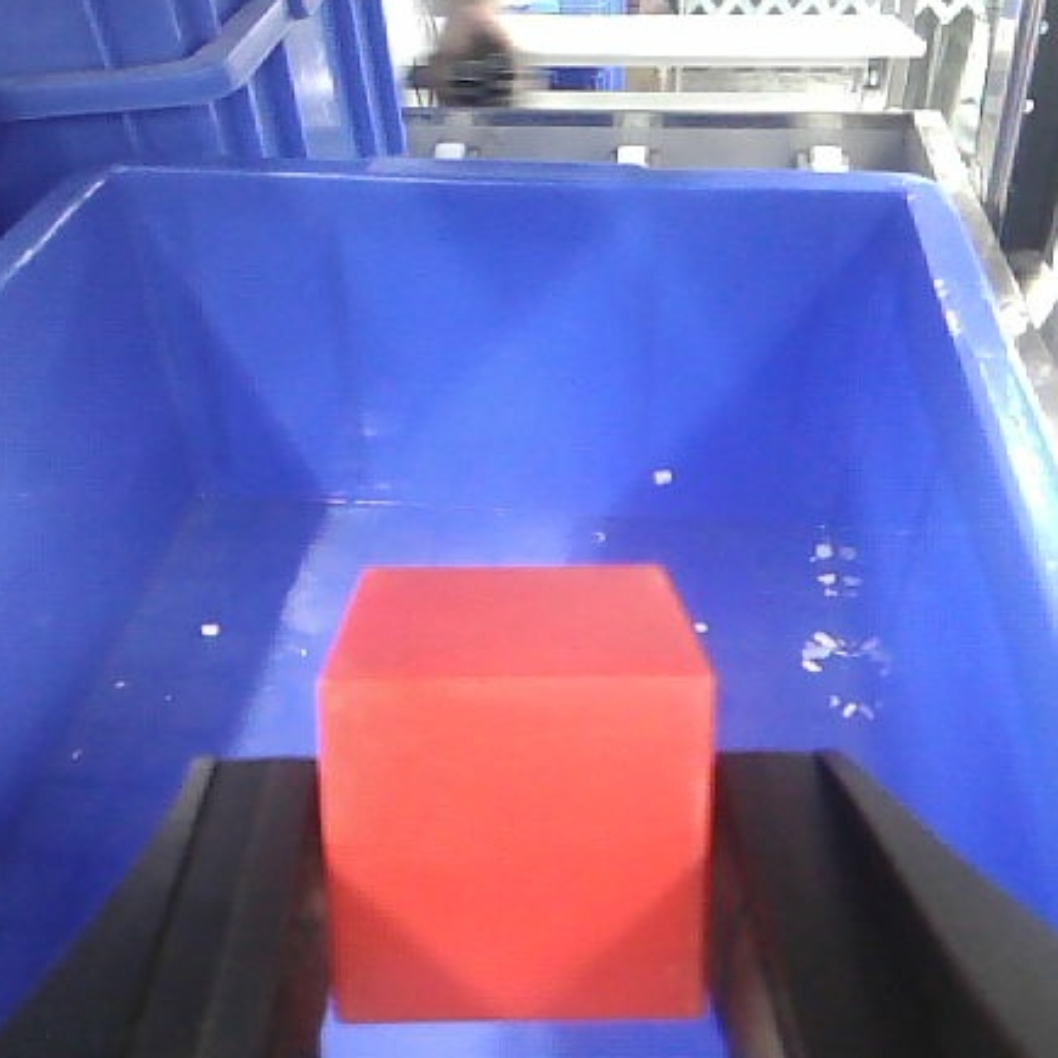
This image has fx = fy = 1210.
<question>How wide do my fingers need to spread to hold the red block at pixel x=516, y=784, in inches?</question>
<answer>about 1.3 in</answer>
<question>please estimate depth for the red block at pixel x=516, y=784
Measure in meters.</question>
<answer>about 0.105 m</answer>
